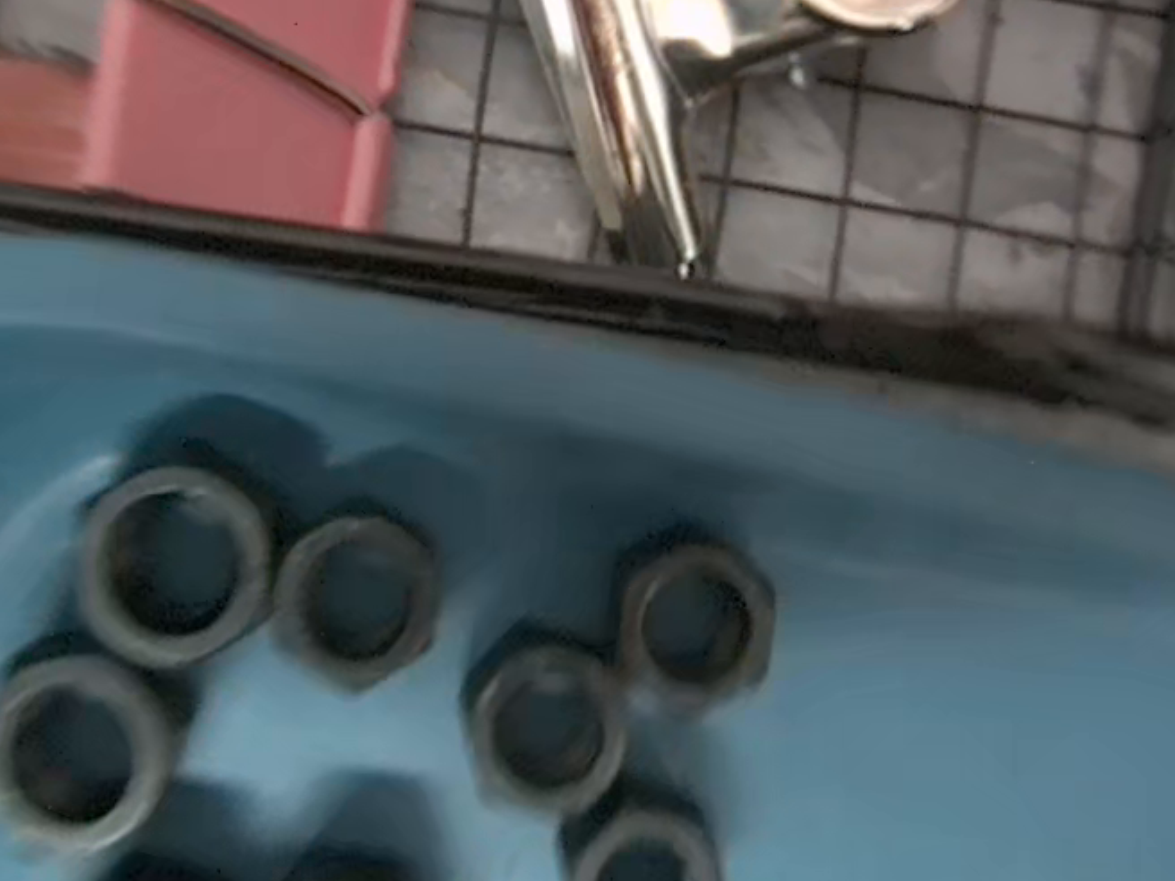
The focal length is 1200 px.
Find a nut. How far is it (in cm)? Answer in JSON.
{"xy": [85, 735], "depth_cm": 13.7}
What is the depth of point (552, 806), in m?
0.14
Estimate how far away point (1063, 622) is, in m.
0.15
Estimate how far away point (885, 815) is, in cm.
15.1
